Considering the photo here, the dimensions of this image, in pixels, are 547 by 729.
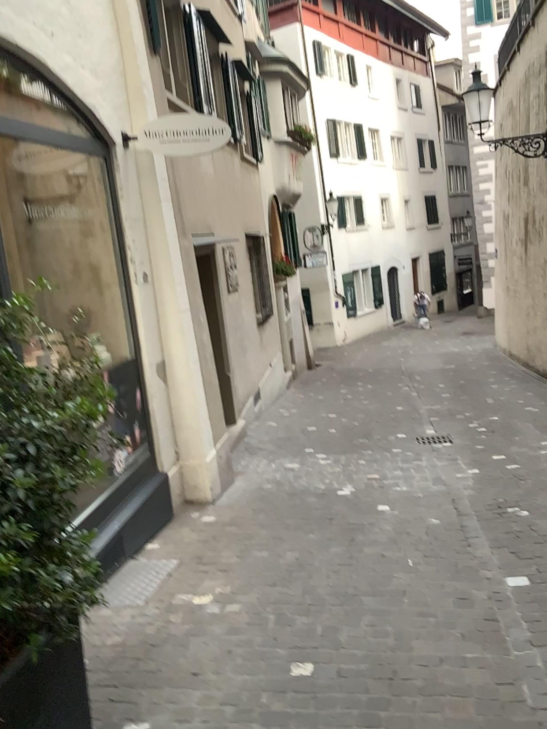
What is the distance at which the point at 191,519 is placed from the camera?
501cm

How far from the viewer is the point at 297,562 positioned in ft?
13.2

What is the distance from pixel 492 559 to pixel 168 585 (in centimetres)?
175

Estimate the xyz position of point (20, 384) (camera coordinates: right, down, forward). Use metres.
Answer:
(-0.69, 0.05, 1.94)

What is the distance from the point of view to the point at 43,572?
1.84m

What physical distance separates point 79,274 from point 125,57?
1.57 metres

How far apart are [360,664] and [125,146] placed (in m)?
3.62

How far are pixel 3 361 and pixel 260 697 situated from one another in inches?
63.8

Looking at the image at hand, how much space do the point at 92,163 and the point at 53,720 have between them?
140 inches

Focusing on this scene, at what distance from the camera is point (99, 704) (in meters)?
2.72

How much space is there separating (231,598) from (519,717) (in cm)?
154

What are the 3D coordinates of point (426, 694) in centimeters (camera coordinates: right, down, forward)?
(57, 122, 263)

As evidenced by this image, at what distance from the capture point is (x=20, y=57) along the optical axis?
357 centimetres

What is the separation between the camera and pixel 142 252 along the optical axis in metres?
4.97

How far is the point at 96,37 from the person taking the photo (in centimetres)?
448

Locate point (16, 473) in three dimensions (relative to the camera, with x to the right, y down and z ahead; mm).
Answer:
(-624, 264, 1742)

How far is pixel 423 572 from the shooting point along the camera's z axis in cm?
375

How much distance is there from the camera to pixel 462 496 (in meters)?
4.97
